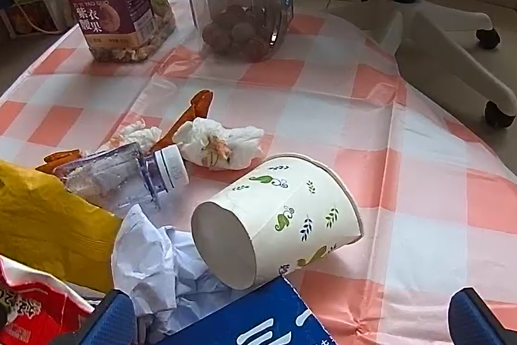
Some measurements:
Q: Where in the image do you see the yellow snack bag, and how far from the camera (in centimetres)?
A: (43, 217), 22 centimeters
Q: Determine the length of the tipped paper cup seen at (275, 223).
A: 9 centimeters
